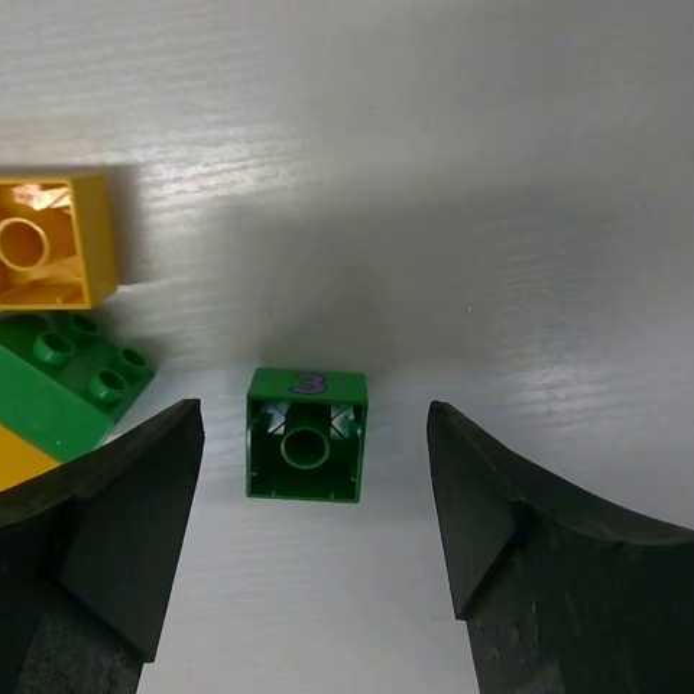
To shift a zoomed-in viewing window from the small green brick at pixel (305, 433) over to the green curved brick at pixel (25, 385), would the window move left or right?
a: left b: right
a

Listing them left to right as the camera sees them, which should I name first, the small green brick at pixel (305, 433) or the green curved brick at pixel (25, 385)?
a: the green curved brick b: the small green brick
a

